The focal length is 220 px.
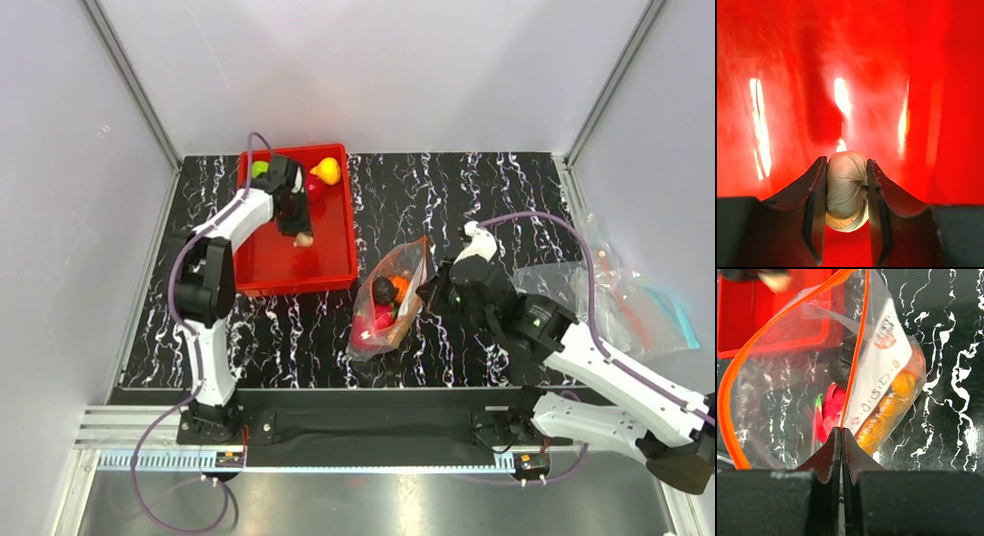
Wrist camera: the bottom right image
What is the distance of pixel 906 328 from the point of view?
351 mm

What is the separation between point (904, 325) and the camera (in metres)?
0.352

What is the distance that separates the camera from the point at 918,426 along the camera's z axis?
13.21 inches

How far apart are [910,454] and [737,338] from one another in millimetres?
441

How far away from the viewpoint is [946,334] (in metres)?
0.323

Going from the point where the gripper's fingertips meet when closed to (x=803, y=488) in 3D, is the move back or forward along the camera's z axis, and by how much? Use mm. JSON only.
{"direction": "back", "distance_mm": 116}

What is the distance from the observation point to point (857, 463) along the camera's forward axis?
0.086 meters

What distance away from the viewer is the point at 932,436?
1.069 ft

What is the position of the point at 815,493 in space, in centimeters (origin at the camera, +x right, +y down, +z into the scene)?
(-0.6, 1.7, 3.9)

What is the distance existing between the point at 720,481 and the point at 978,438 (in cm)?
33.2

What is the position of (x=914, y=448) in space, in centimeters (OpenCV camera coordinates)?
(9.8, 7.1, 33.7)

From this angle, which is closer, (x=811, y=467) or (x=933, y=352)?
(x=811, y=467)

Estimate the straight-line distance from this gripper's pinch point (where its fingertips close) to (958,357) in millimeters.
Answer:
246

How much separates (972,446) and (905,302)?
0.791ft

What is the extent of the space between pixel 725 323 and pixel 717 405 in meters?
0.232

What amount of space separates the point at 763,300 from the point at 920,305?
14.33 inches

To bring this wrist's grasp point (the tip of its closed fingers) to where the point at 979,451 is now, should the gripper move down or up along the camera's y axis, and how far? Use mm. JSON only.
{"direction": "down", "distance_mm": 45}

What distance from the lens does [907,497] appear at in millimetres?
32

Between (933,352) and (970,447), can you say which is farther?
(933,352)

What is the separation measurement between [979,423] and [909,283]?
0.241 metres

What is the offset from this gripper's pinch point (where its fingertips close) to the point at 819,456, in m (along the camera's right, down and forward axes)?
(-0.007, 0.002, -0.055)

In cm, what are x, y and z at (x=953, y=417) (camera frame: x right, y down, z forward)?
(14.6, 2.1, 31.4)

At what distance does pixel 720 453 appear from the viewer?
55.2cm

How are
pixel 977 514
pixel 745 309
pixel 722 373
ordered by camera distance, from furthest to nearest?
pixel 722 373
pixel 745 309
pixel 977 514

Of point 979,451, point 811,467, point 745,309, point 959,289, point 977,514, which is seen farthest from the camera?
point 745,309

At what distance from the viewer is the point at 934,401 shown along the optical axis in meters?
0.327

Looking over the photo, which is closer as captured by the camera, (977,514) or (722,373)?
(977,514)
